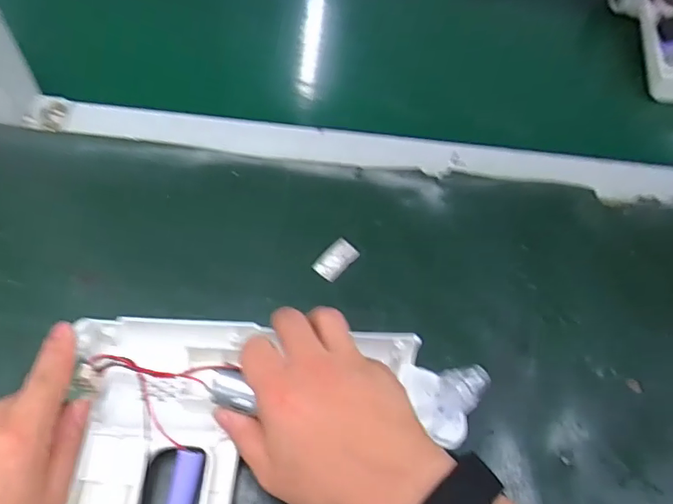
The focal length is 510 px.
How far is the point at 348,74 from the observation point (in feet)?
2.698

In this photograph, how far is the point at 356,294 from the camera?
0.375 meters

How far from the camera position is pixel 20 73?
15.58 inches

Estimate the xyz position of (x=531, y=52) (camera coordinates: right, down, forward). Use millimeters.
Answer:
(230, -233, 661)

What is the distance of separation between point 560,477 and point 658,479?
6.7 centimetres

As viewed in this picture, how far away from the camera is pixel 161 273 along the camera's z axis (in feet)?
1.200

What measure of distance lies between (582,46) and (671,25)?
0.310ft

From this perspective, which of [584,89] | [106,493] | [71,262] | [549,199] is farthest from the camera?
[584,89]

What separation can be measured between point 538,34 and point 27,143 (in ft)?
1.879

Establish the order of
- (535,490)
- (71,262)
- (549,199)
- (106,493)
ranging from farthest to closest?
1. (549,199)
2. (71,262)
3. (535,490)
4. (106,493)

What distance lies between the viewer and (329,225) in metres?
0.392

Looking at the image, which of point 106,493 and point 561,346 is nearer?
point 106,493

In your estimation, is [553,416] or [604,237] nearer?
[553,416]

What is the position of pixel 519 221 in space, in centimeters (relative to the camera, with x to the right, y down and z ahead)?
(13.4, -2.0, 39.4)

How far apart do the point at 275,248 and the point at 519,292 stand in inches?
7.06

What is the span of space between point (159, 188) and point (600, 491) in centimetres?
36.9

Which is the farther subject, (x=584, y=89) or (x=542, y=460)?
(x=584, y=89)

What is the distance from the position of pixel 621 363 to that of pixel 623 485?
0.282ft

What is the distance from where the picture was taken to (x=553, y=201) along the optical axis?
0.409 meters

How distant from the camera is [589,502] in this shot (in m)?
0.305

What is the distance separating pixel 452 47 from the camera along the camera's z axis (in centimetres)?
73.8

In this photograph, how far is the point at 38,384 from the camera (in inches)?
9.24

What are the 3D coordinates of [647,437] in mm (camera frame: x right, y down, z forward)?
(205, 125, 339)
